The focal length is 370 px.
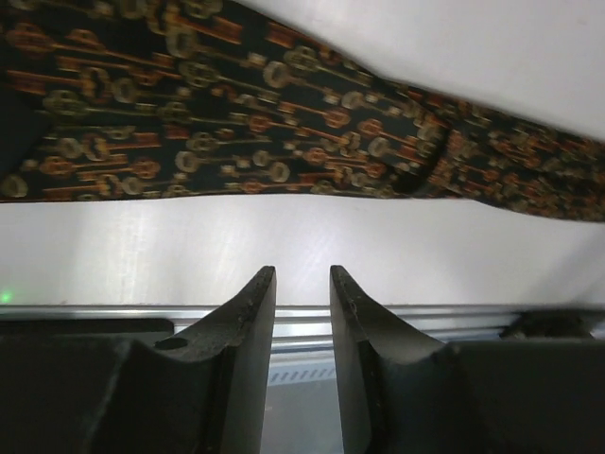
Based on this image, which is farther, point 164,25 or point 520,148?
point 520,148

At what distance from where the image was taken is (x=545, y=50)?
0.185m

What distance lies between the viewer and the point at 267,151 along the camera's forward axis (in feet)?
0.566

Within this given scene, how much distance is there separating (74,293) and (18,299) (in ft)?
0.089

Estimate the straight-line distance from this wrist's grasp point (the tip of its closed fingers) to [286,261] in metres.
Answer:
0.093

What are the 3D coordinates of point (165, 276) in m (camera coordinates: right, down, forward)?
(-0.083, 0.031, 0.220)

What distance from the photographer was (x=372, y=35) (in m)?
0.154

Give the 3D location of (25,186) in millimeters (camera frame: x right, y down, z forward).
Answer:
(-114, -16, 149)

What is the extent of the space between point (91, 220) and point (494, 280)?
346 mm

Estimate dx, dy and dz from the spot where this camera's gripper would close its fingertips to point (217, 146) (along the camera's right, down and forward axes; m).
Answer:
(-0.036, -0.053, 0.012)

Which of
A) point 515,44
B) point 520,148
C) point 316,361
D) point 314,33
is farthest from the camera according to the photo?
point 316,361

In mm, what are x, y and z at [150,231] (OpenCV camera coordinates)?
(-81, 3, 193)

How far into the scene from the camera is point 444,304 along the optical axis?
0.362 meters

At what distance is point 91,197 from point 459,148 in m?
0.183

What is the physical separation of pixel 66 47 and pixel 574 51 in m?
0.232

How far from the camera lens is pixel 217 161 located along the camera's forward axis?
16.7 centimetres

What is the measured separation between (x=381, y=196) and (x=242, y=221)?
0.265 feet

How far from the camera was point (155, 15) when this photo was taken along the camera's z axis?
0.120 m

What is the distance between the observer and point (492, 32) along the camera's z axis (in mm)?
169

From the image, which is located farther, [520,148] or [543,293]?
[543,293]

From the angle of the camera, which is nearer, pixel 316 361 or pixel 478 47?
pixel 478 47

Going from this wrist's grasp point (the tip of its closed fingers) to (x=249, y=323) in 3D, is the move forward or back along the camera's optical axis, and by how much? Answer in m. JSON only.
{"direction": "back", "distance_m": 0.055}

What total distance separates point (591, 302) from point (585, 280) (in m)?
0.090

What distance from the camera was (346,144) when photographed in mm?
179

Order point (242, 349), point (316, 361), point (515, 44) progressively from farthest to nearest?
point (316, 361), point (515, 44), point (242, 349)

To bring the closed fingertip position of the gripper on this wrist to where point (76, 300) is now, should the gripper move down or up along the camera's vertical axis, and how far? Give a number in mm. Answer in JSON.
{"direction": "down", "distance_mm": 27}

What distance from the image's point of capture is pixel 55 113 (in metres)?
0.133
